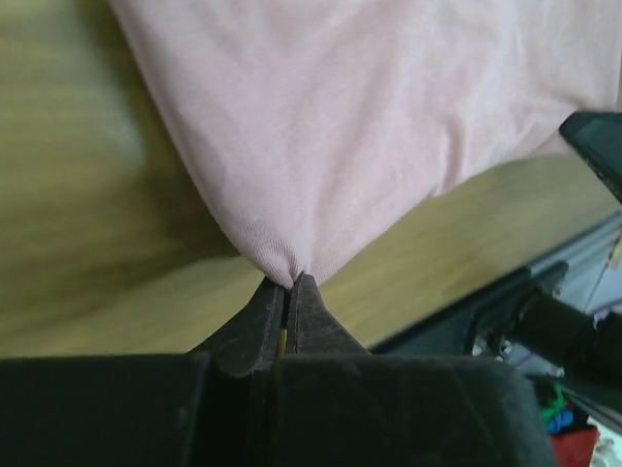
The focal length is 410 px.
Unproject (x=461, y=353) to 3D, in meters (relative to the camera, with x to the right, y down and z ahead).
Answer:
(0.147, 0.118, 0.396)

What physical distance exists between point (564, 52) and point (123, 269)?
0.259m

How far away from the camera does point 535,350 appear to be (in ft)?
1.313

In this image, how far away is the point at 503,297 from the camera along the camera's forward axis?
0.388 m

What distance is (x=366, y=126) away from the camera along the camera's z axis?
173 millimetres

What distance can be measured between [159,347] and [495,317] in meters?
0.333

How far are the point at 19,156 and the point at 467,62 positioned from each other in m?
0.191

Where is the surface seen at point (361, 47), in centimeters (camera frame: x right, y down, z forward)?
(2.0, -7.4, 16.1)

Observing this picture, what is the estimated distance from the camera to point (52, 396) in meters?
0.032

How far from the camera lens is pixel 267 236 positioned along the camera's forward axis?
0.140 metres

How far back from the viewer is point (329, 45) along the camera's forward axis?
0.152 meters

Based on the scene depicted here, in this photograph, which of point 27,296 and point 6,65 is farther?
point 27,296

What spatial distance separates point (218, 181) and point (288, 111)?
1.53 inches

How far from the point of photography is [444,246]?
0.947ft

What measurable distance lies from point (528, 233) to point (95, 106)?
1.265 feet

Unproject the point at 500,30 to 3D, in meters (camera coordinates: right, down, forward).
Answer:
(0.096, -0.103, 0.205)

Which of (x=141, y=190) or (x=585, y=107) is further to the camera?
(x=585, y=107)

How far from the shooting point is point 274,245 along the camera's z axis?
140 millimetres

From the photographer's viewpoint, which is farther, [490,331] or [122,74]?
[490,331]

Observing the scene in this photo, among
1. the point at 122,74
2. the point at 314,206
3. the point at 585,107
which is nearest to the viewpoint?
the point at 122,74

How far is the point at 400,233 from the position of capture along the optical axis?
24.5cm

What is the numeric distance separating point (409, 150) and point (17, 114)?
0.151 metres

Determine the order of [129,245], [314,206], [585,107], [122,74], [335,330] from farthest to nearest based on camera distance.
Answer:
[585,107]
[314,206]
[129,245]
[122,74]
[335,330]
